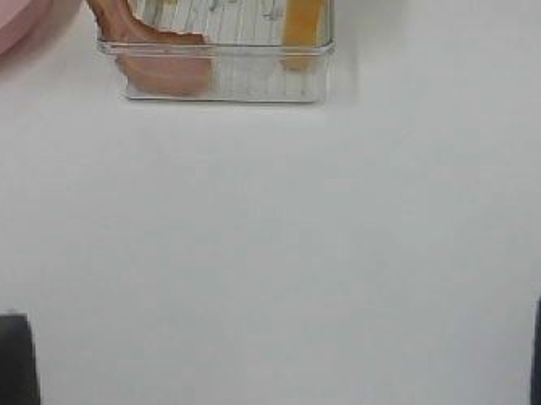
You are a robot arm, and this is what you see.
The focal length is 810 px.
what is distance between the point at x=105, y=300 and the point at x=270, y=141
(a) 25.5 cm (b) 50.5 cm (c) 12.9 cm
c
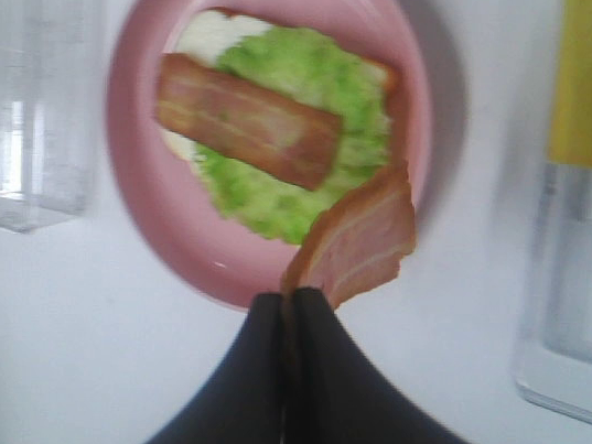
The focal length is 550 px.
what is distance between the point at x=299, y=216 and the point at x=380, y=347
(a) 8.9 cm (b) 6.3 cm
a
